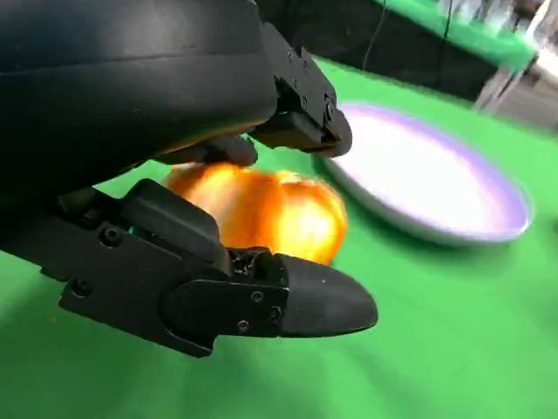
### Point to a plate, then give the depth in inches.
(436, 183), 13 inches

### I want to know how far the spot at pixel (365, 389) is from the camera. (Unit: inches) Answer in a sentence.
From the lens, the spot at pixel (365, 389) is about 6 inches away.

